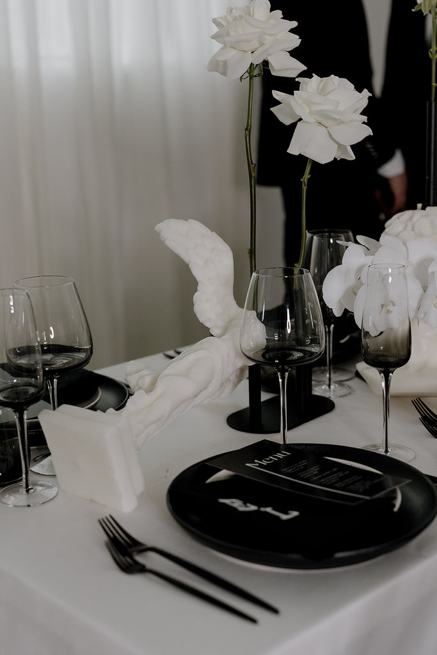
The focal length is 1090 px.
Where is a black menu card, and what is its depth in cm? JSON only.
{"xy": [308, 472], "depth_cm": 106.6}
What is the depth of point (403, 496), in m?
1.024
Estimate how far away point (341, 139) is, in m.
1.242
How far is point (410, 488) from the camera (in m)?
1.038
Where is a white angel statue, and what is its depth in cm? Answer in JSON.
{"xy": [203, 356], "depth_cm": 122.5}
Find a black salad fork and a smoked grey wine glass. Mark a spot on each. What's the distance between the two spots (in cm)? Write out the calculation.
Black salad fork: at (141, 547), depth ≈ 99.6 cm
Smoked grey wine glass: at (57, 334), depth ≈ 119.9 cm
Offset across the image ≈ 22.0 cm
Depth offset = 119.9 − 99.6 = 20.3 cm
Total distance = √(offset across the image² + depth offset²) = √(22.0² + 20.3²) = 29.9 cm
